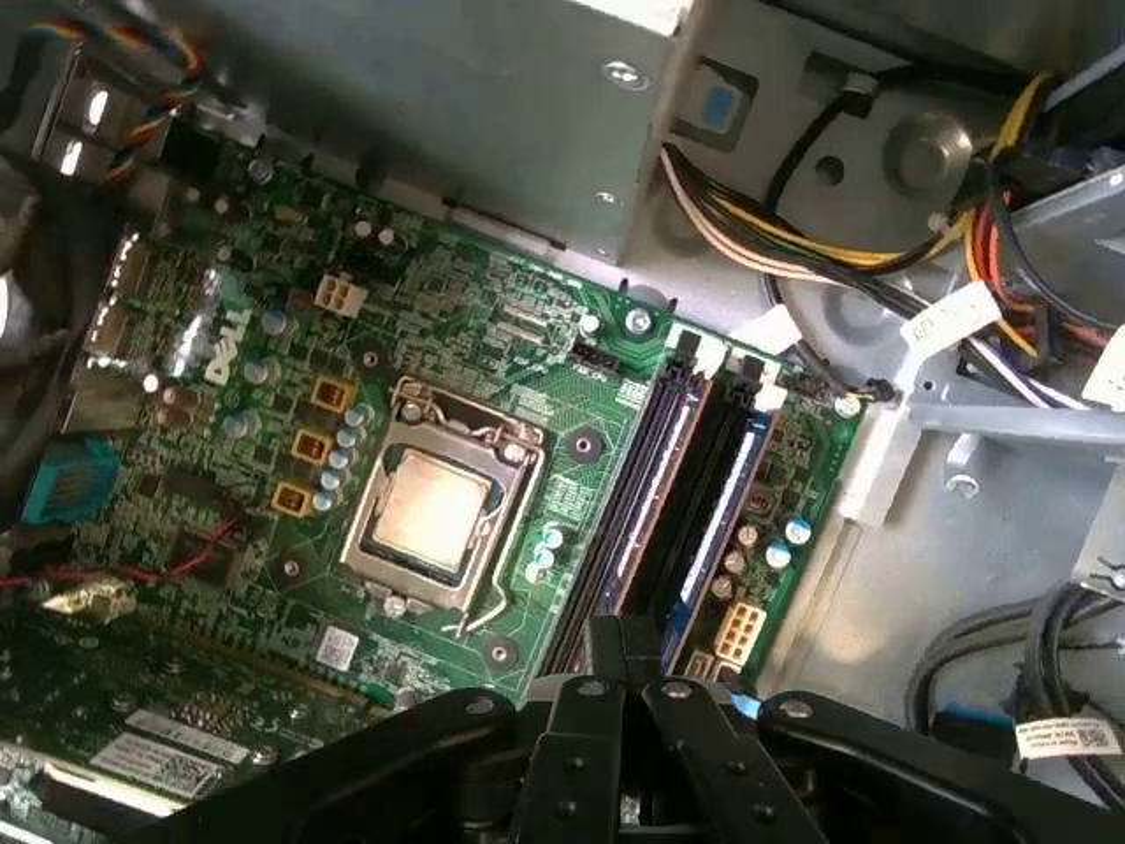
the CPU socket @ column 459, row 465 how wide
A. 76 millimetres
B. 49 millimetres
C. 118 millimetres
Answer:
B. 49 millimetres
